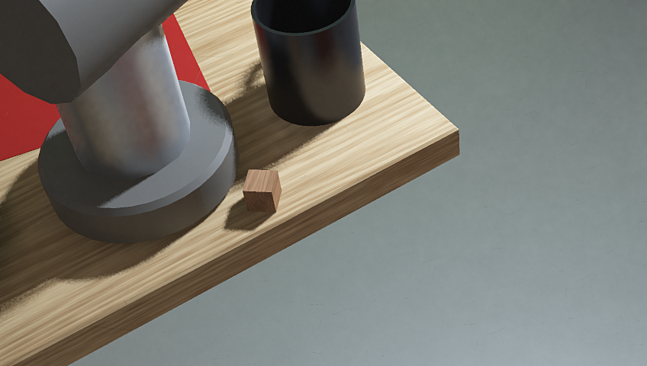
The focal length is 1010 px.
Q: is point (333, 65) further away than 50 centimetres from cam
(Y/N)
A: Y
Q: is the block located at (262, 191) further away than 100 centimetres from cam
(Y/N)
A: N
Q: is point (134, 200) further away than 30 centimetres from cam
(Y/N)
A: Y
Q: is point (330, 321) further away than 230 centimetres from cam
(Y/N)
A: N
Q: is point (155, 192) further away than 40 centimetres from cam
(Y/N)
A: Y
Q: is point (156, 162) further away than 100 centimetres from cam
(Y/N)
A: N
